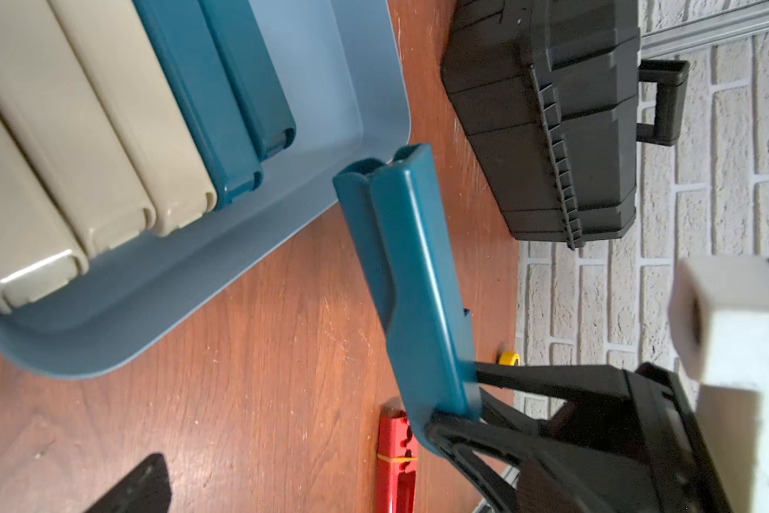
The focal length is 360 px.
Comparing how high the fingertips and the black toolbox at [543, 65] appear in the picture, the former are lower.
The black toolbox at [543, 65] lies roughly 0.404m from the fingertips.
